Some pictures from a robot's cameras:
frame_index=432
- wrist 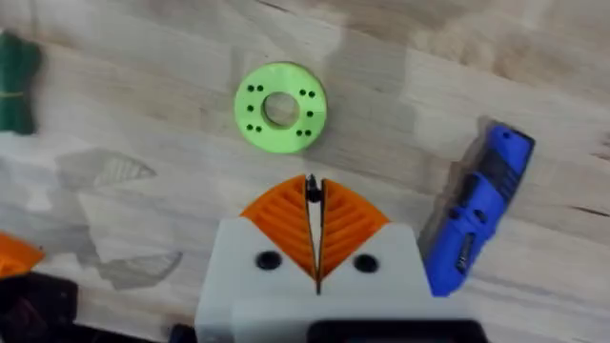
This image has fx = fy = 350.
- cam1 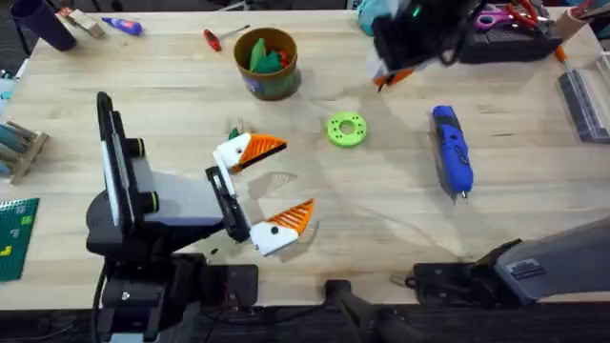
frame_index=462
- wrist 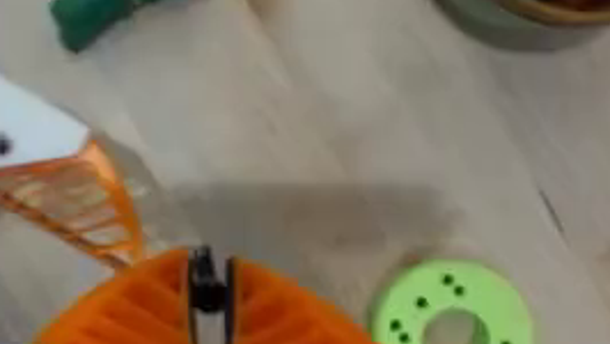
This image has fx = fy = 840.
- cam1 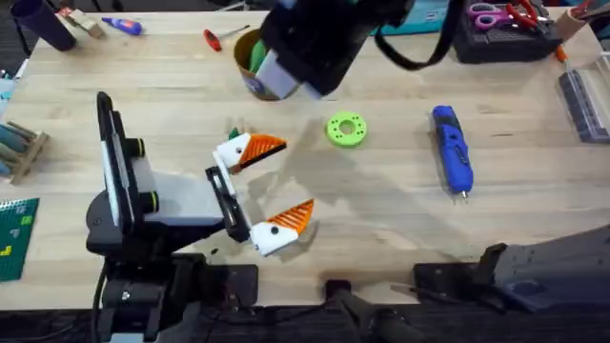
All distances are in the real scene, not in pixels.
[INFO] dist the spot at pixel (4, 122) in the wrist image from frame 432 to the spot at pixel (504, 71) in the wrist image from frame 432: 486 millimeters
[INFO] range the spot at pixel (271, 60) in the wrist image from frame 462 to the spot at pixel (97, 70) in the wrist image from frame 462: 98 millimeters
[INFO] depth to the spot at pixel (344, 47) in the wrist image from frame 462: 484 millimeters
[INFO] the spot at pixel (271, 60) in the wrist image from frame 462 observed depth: 479 millimeters
